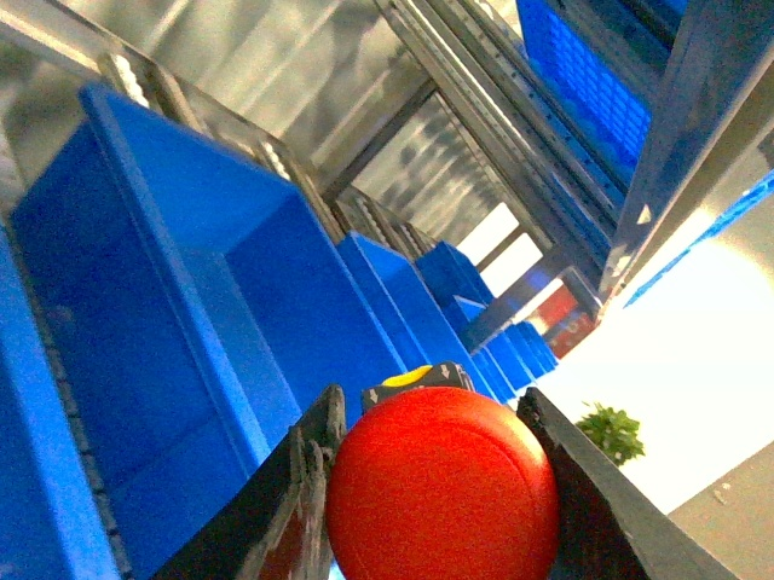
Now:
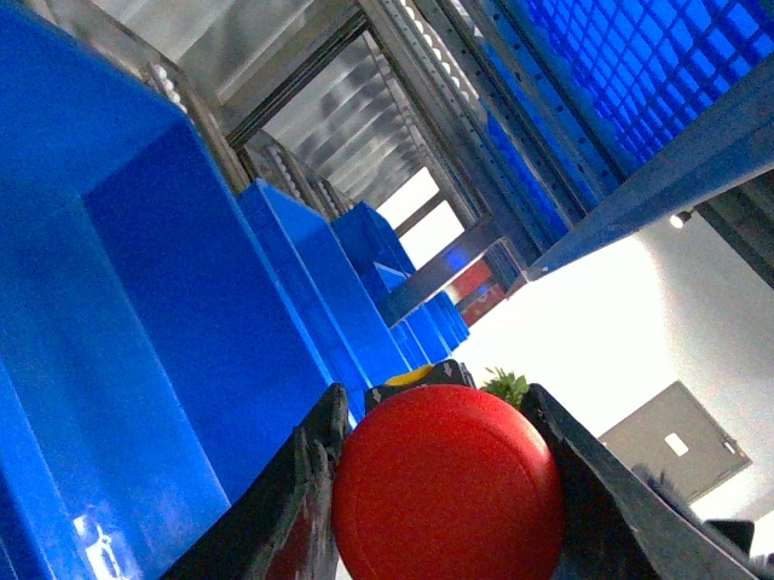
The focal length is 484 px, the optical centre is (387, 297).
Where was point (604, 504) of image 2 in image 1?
on the gripper
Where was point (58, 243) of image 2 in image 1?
[212, 292]
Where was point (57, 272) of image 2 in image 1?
[213, 313]
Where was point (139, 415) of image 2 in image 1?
[273, 418]
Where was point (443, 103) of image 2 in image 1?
[507, 150]
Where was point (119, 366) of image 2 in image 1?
[256, 382]
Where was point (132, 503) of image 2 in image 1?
hidden
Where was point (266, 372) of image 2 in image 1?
[366, 385]
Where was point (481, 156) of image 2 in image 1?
[545, 194]
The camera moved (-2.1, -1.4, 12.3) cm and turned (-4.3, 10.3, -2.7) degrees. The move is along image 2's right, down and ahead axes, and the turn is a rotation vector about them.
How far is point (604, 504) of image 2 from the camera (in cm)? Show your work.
Same point in image 1: it moves with the camera, so can't triangulate
Depth by eye ≈ 6.7 cm
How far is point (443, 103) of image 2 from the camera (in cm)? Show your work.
Same point in image 1: (507, 150)
Lens distortion: small
Corrected for the turn = (507, 150) rotated by (4.3, -10.3, 2.7) degrees = (427, 118)
Shift in x = 427 - 443 = -16 px
Pixels from centre = 427 - 387 = 40 px
Depth = (focal length × move right - pixels from centre × move ahead) / shift = (484 × (-2.1) - 40 × 12.3) / (-16) = (-1016.4 - 492) / (-16) = -1508.4 / (-16) = 94.3 cm
